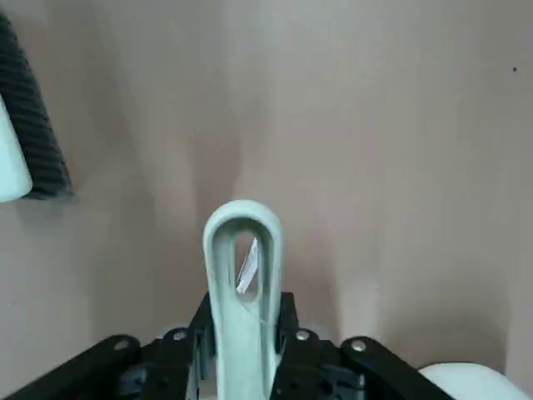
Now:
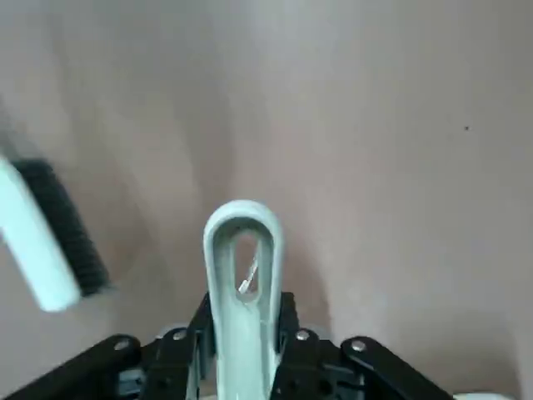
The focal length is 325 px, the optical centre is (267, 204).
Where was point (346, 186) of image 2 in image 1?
[374, 114]
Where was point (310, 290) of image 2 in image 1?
[311, 230]
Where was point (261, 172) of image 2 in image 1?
[280, 78]
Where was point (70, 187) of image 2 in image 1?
[30, 54]
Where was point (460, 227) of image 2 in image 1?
[485, 183]
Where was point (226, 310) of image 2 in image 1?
moved
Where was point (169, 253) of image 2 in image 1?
[150, 162]
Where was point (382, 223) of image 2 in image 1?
[405, 165]
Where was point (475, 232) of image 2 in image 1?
[498, 192]
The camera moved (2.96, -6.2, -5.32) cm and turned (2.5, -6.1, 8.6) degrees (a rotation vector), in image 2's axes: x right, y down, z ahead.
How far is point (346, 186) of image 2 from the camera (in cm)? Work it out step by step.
Match in image 1: (374, 114)
Lens distortion: small
Corrected for the turn = (374, 114) rotated by (-2.5, 6.1, -8.6) degrees = (398, 108)
Parallax in y = 108 - 186 = -78 px
Pixels from centre = 108 - 204 = -96 px
Depth = (focal length · move down - pixels from centre · move ahead) / parallax = (325 · (-6.2) - (-96) · (-5.32)) / (-78) = (-2015 - 510.72) / (-78) = -2525.72 / (-78) = 32.4 cm
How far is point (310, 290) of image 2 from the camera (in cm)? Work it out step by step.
Match in image 1: (311, 230)
Lens distortion: small
Corrected for the turn = (311, 230) rotated by (-2.5, 6.1, -8.6) degrees = (352, 235)
Parallax in y = 235 - 290 = -55 px
Pixels from centre = 235 - 204 = 31 px
Depth = (focal length · move down - pixels from centre · move ahead) / parallax = (325 · (-6.2) - 31 · (-5.32)) / (-55) = (-2015 - (-164.92)) / (-55) = -1850.08 / (-55) = 33.6 cm
